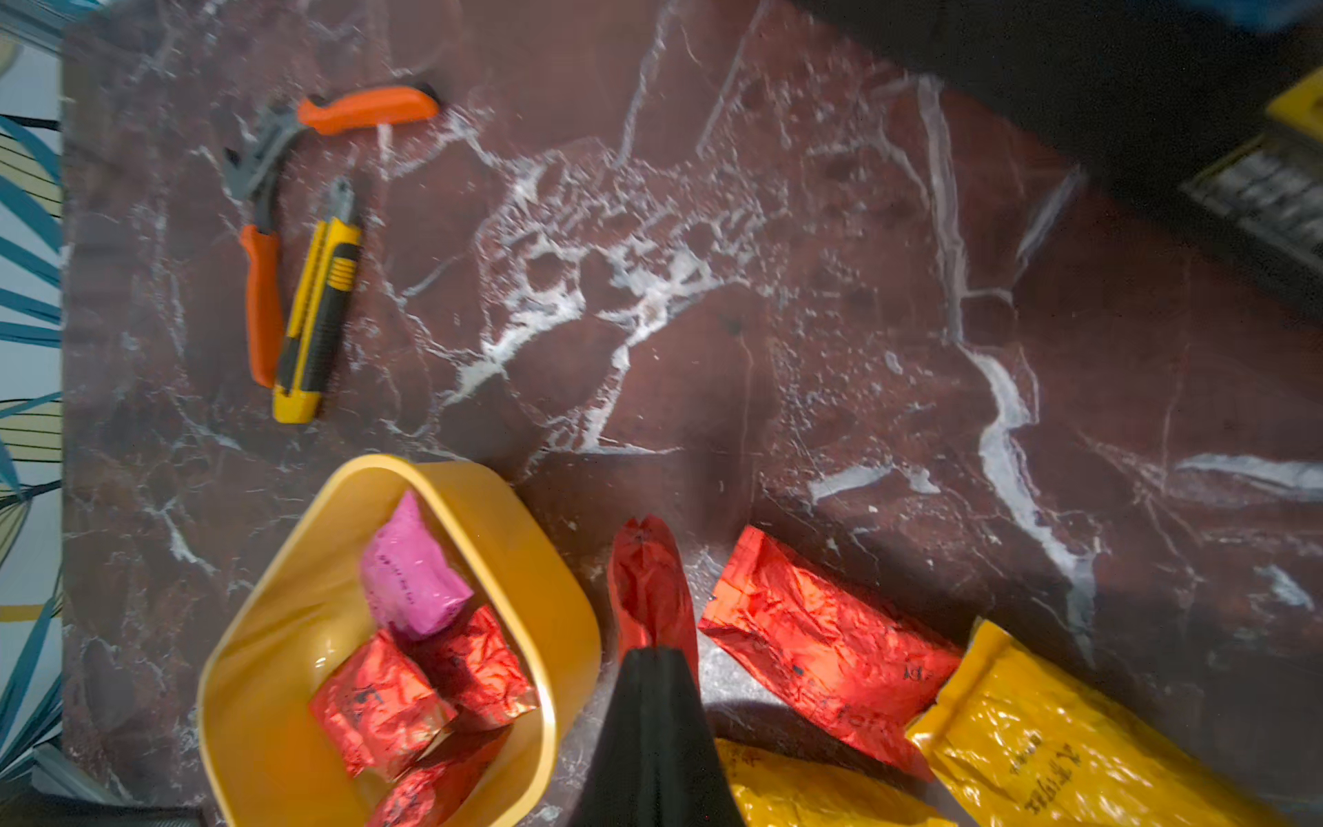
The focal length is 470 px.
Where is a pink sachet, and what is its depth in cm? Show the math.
Location: (415, 590)
Edge pixels: (379, 530), (438, 631)
Size in the image = sqrt((438 - 379)**2 + (631 - 530)**2) = 117 px
Physical size ~ 5.2 cm
Distance = focal length * physical size / size in the image = 470 * 5.2 / 117 = 20.9 cm
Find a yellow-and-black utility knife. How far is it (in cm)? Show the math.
Location: (319, 308)
Edge pixels: (291, 423), (350, 183)
Size in the image = sqrt((350 - 291)**2 + (423 - 183)**2) = 247 px
Physical size ~ 15.4 cm
Distance = focal length * physical size / size in the image = 470 * 15.4 / 247 = 29.3 cm
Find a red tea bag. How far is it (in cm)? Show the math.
Location: (856, 667)
Edge pixels: (803, 714), (868, 604)
Size in the image = sqrt((868 - 803)**2 + (714 - 604)**2) = 128 px
Physical size ~ 5.1 cm
Distance = focal length * physical size / size in the image = 470 * 5.1 / 128 = 18.7 cm
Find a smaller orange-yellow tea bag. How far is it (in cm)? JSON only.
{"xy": [1040, 753], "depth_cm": 14.9}
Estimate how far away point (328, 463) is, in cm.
32.6
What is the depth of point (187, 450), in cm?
39.3
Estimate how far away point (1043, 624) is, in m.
0.176
